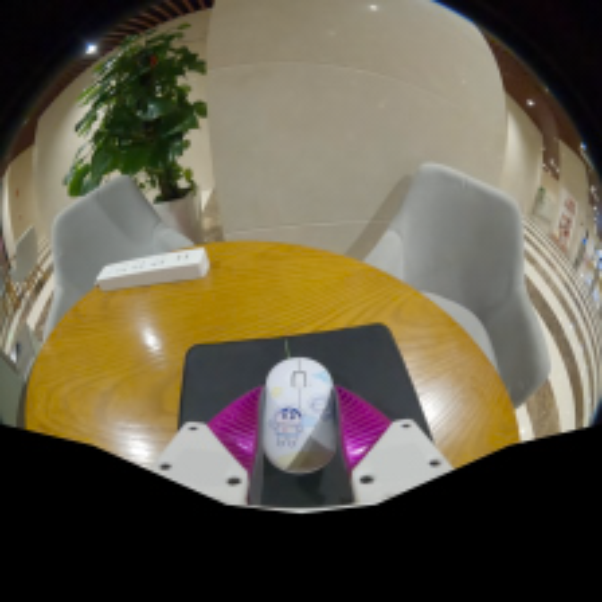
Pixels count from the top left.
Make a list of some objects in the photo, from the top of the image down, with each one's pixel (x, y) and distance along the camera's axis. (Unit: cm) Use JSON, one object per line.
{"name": "gray chair", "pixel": [455, 237], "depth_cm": 68.2}
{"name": "white power strip", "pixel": [192, 264], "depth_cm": 33.1}
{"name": "black mouse pad", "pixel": [364, 361], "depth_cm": 24.6}

